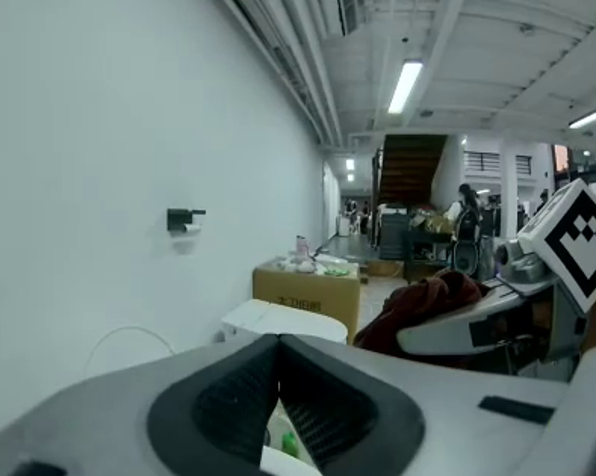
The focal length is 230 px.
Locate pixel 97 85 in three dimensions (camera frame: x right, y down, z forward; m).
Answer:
(-0.670, -0.514, 0.504)

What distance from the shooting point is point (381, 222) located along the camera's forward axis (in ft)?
13.473

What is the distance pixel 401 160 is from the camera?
15.076 feet

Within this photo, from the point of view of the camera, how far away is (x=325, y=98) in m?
2.625

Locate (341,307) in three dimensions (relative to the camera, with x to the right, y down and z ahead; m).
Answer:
(0.322, 0.517, 1.665)

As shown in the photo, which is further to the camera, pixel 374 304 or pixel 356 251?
pixel 356 251

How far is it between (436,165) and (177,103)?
507.2 cm

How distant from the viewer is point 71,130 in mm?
462

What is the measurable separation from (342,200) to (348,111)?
2139 millimetres

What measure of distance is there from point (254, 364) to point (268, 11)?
2060mm

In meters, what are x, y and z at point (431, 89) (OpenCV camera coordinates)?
(1.977, -2.091, 2.694)

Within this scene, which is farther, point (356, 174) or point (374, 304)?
point (356, 174)

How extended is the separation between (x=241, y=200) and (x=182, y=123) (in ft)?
2.360

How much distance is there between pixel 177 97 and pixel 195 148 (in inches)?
10.96

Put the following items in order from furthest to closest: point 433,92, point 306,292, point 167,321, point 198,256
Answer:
1. point 433,92
2. point 306,292
3. point 198,256
4. point 167,321

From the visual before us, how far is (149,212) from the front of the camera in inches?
32.45

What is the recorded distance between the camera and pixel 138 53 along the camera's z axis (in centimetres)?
62.2

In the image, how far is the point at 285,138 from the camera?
2.436 m

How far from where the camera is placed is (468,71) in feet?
7.013

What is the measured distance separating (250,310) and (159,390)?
1421 mm

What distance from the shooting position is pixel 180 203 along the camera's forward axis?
100.2 cm

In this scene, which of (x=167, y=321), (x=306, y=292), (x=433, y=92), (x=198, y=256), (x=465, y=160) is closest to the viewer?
(x=167, y=321)

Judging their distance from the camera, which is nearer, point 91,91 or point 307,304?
point 91,91
